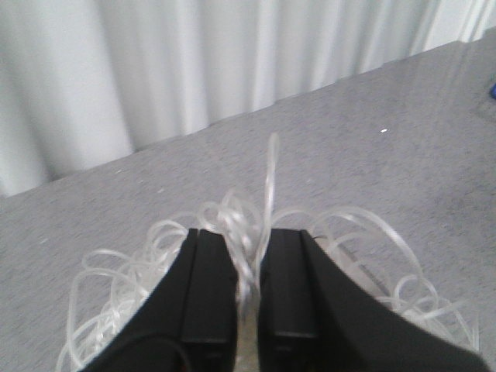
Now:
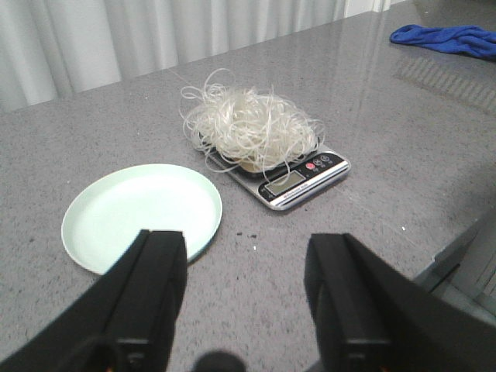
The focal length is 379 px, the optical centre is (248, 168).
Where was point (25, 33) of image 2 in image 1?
out of view
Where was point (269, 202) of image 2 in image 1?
out of view
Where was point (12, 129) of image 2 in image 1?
out of view
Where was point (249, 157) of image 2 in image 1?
out of view
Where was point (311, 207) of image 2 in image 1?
out of view
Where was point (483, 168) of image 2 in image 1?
out of view
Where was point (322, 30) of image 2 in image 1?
[395, 71]
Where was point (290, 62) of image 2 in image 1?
[357, 129]
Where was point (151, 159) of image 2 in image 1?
hidden
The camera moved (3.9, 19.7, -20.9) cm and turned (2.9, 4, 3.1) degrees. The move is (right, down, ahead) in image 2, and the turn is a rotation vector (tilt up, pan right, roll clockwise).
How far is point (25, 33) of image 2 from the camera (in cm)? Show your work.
Match in image 1: out of view, so can't triangulate
Depth: about 63.3 cm
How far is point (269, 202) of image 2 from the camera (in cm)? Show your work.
Match in image 1: out of view, so can't triangulate
Depth: about 46.3 cm
